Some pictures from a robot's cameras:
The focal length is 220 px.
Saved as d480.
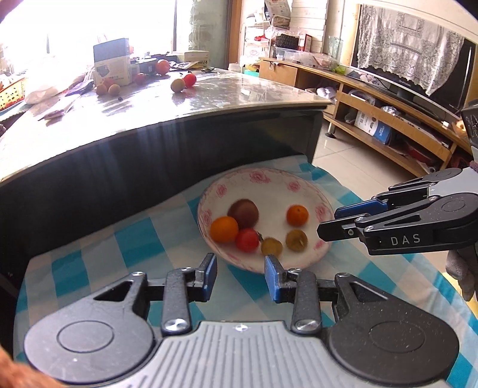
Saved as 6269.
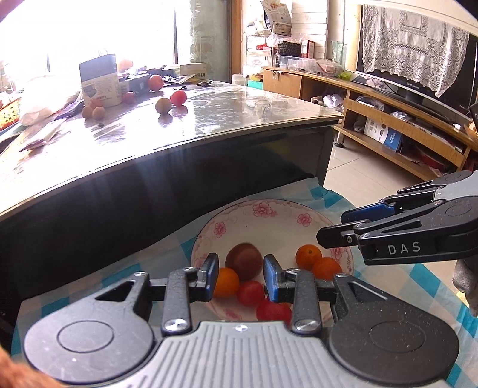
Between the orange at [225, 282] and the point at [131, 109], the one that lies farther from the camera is the point at [131, 109].
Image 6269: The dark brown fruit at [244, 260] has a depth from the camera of 22.1 centimeters.
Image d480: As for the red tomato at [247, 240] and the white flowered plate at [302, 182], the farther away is the white flowered plate.
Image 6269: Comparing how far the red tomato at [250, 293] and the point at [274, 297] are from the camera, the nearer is the point at [274, 297].
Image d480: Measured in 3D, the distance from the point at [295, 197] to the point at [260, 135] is 11.1 centimeters.
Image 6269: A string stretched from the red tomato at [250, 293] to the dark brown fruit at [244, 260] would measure 3.5 centimeters.
